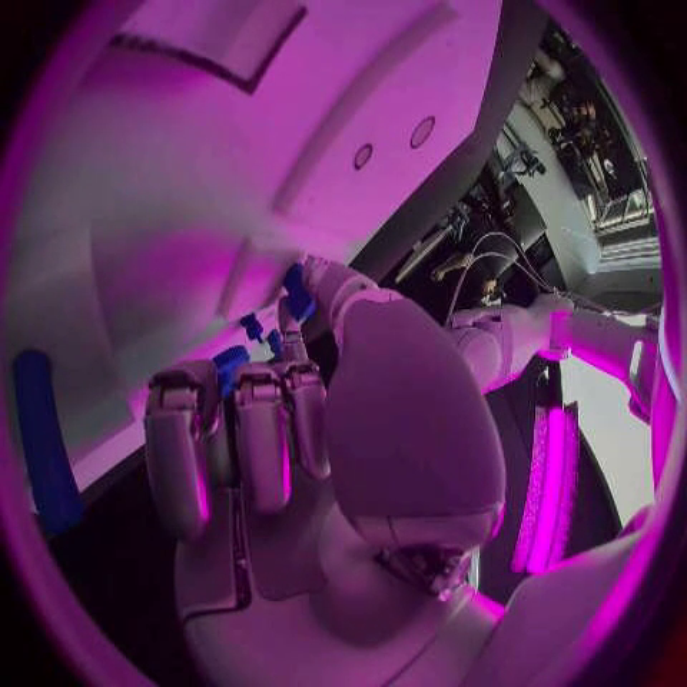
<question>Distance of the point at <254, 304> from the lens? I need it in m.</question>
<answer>Around 0.122 m.</answer>
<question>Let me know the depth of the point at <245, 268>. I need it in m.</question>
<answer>0.089 m.</answer>
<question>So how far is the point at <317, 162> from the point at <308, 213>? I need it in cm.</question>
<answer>Just about 2.6 cm.</answer>
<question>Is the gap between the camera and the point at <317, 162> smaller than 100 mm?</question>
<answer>Yes</answer>
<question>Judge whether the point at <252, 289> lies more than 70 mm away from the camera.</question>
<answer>Yes</answer>
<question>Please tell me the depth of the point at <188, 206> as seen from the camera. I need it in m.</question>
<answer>It's roughly 0.046 m from the lens.</answer>
